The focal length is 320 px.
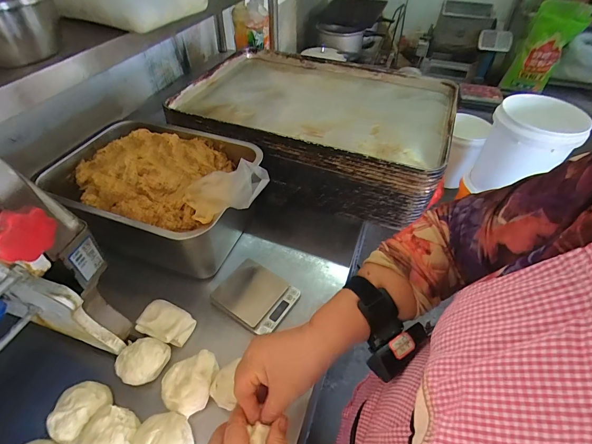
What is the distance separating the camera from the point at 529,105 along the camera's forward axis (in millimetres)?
1343

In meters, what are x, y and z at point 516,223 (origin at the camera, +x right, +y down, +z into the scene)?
(0.183, 0.002, 0.266)

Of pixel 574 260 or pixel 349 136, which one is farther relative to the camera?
pixel 349 136

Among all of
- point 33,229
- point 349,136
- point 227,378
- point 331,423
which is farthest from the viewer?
point 331,423

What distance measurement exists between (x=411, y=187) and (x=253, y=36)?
854 mm

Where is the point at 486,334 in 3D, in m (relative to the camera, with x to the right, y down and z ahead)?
(0.129, 0.076, 0.216)

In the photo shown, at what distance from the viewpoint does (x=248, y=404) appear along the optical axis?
0.327m

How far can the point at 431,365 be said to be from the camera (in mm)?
238

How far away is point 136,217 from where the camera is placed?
19.19 inches

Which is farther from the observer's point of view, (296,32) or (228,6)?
(296,32)

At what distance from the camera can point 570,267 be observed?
0.635ft

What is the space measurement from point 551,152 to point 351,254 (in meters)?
1.076

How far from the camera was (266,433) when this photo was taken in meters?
0.318

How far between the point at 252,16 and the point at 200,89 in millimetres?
533

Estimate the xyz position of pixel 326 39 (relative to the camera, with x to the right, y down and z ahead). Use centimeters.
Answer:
(20.5, -120.9, 212.2)

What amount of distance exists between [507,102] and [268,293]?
135.7 cm

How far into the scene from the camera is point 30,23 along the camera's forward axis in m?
0.508

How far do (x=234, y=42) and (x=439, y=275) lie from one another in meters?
1.291

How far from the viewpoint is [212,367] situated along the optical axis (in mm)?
457

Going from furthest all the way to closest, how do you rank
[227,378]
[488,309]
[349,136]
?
[349,136] → [227,378] → [488,309]

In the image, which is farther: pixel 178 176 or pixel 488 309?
pixel 178 176

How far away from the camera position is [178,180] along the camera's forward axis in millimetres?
584

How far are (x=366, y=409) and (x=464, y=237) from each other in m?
0.216
